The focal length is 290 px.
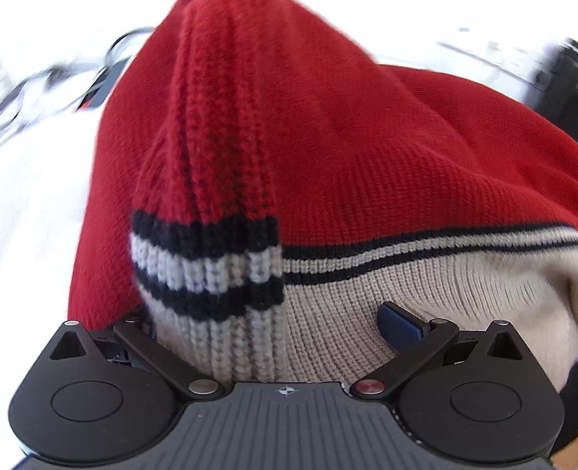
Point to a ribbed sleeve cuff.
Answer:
[207, 265]

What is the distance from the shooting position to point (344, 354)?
5.25 inches

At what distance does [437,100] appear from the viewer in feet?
0.740

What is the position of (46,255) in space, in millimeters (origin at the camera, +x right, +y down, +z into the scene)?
(-177, 15, 152)

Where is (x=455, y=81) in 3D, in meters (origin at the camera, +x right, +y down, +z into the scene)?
(0.177, -0.162, 0.232)

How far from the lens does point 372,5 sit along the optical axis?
0.330 m

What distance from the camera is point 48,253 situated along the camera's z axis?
0.502ft

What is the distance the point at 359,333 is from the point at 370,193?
0.249 ft

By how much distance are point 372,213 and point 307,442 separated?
129mm

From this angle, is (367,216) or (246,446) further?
(367,216)

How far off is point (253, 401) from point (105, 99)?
0.380 meters

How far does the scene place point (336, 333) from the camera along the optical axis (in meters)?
0.139

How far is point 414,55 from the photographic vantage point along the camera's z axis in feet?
1.299

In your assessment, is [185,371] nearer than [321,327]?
Yes

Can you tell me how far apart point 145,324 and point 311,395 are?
0.225 ft

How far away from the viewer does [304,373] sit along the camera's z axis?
12.7cm

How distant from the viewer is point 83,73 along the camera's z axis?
34.0 centimetres

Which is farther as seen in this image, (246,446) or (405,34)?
(405,34)
